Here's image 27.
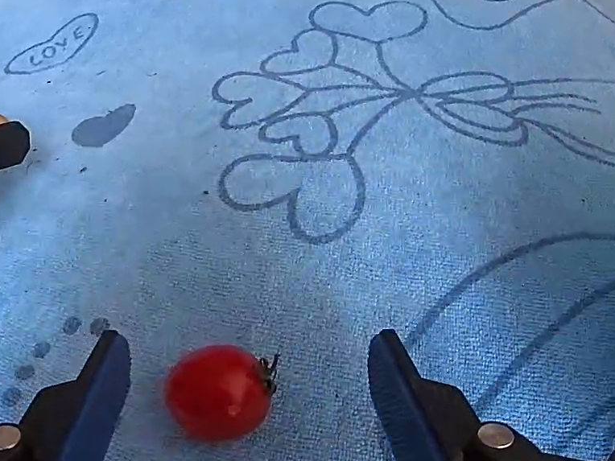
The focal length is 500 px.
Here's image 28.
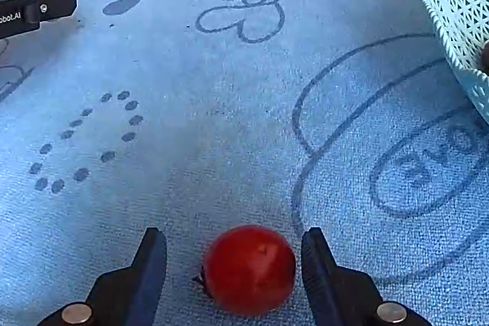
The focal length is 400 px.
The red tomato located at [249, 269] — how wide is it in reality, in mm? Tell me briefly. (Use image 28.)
About 29 mm, judging by the image.
